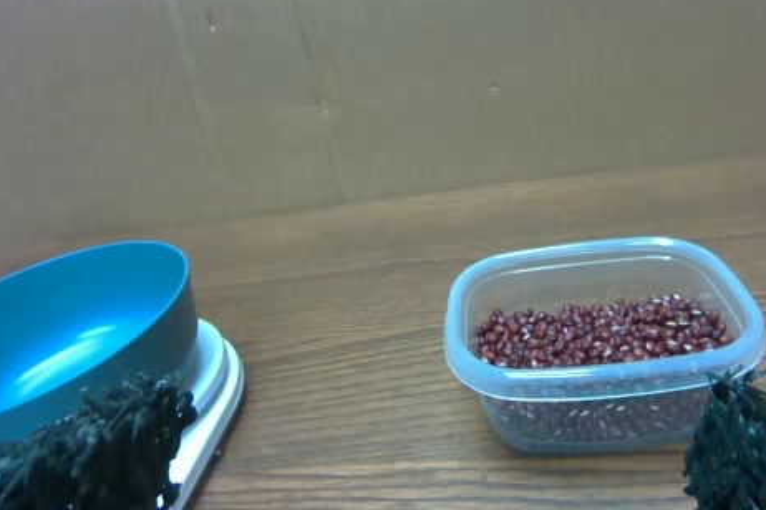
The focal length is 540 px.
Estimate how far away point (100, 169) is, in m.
0.65
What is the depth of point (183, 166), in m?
0.65
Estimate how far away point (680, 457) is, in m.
0.28
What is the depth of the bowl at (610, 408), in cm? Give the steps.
Actual size ≈ 15.1 cm
Edges: (447, 360), (764, 331)
Size in pixels = √((764 - 447)² + (360 - 331)²) = 318 px
Distance from the camera = focal length · actual size / size in pixels = 540 · 15.1 / 318 = 25.6 cm
